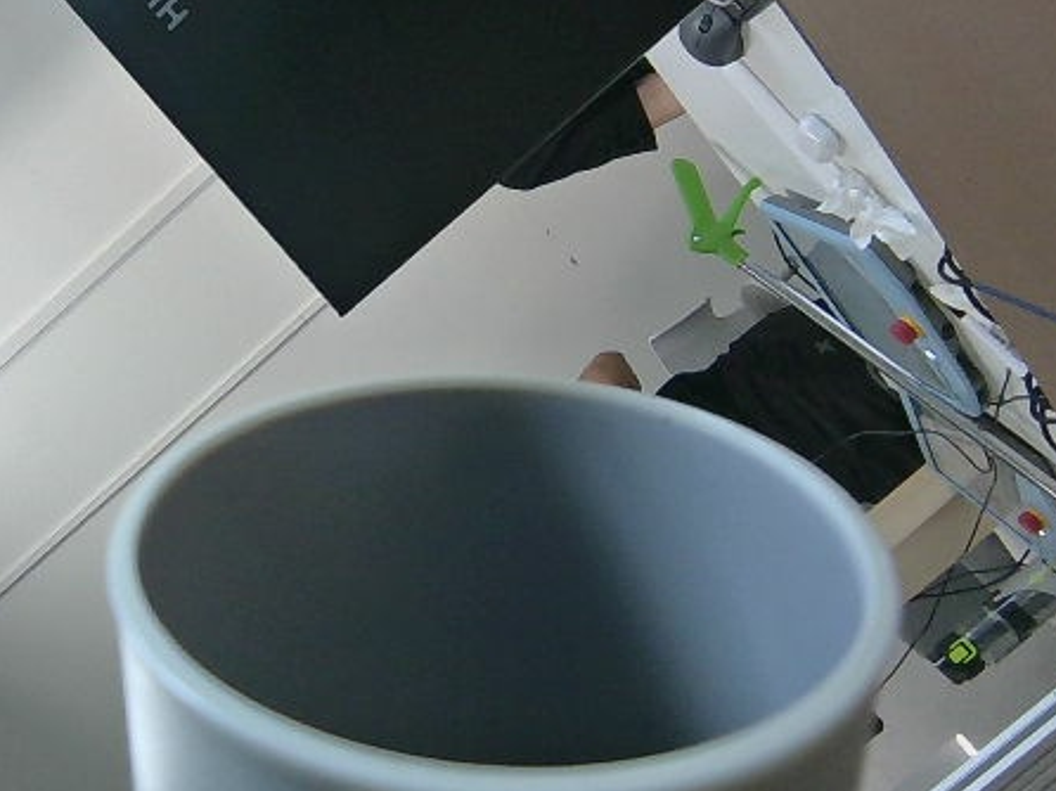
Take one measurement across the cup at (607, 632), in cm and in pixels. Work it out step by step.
Physical size ≈ 7.4 cm
Edges: (119, 632), (896, 632)
Size in the image = 896 - 119 = 777 px
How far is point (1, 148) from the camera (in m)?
2.579
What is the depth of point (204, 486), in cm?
12.5
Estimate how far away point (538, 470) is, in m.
0.143
